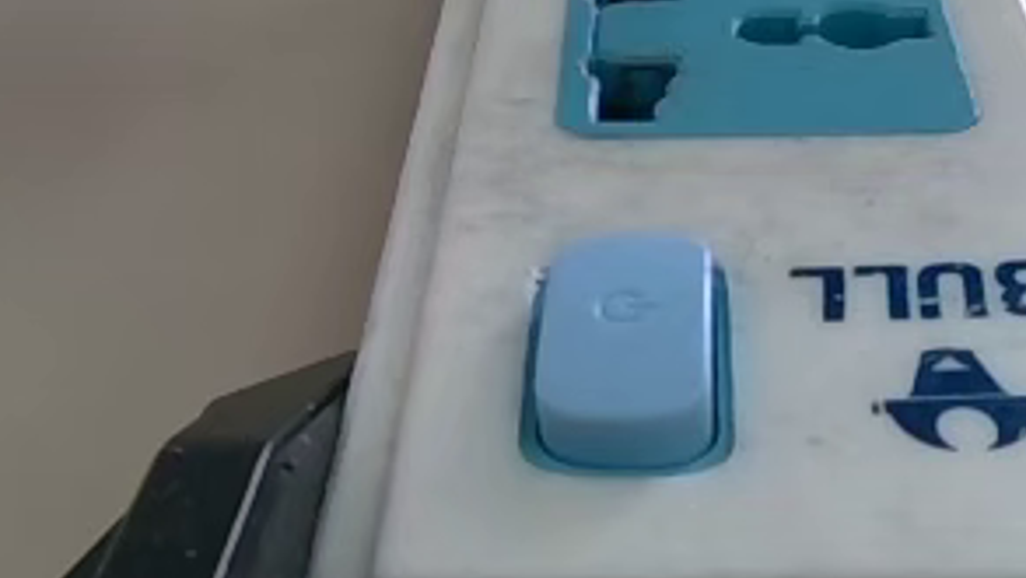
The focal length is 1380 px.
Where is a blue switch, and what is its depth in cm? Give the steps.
Location: (628, 366)
Edges: (534, 353), (723, 353)
Size in pixels = 723 - 534 = 189 px
Real size ≈ 1.1 cm
Distance from the camera = focal length · real size / size in pixels = 1380 · 1.1 / 189 = 8.0 cm
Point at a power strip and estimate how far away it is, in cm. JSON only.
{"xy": [800, 488], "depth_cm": 8.0}
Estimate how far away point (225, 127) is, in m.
0.17
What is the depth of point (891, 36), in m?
0.12
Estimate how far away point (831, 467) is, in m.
0.08
